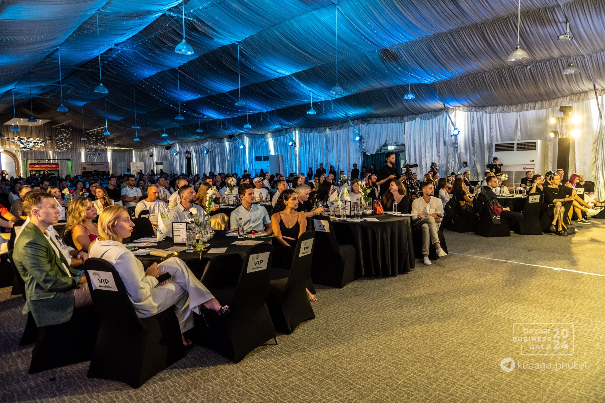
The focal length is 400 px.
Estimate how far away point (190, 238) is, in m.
3.92
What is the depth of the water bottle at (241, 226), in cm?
455.6
